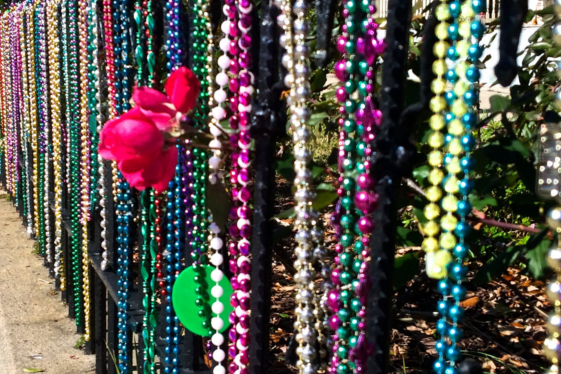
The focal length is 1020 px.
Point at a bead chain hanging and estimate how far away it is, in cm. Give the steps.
Pixel: (24, 112)
Endpoints: (20, 5), (28, 233)
Span in the image = sqrt((28 - 20)^2 + (233 - 5)^2) = 228 px
True span: about 42.4 cm
Distance from the camera = focal length * true span / span in the image = 1020 * 42.4 / 228 = 189.7 cm
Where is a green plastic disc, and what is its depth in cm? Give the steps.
Pixel: (191, 296)
Endpoints: (183, 269), (220, 331)
Span in the image = sqrt((220 - 183)^2 + (331 - 269)^2) = 72 px
True span: about 6.4 cm
Distance from the camera = focal length * true span / span in the image = 1020 * 6.4 / 72 = 90.7 cm
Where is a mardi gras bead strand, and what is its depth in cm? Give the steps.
Pixel: (34, 119)
Endpoints: (30, 6), (36, 236)
Span in the image = sqrt((36 - 30)^2 + (236 - 6)^2) = 230 px
True span: about 40.3 cm
Distance from the camera = focal length * true span / span in the image = 1020 * 40.3 / 230 = 178.7 cm
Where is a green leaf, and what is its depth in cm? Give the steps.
Pixel: (218, 203)
Endpoints: (214, 183), (223, 232)
Span in the image = sqrt((223 - 214)^2 + (232 - 183)^2) = 50 px
True span: about 4.1 cm
Distance from the camera = focal length * true span / span in the image = 1020 * 4.1 / 50 = 83.6 cm
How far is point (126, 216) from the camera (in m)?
1.166
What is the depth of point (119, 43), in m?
1.122
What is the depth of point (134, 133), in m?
0.744
